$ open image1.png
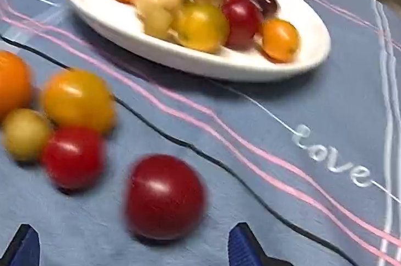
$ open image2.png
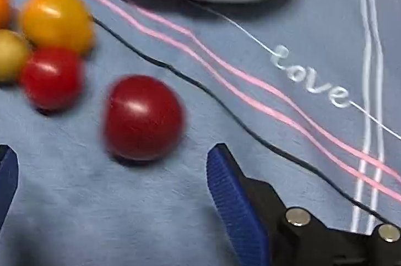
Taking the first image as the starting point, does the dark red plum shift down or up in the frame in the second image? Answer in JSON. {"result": "up"}
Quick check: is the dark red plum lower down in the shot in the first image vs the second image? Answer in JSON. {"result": "yes"}
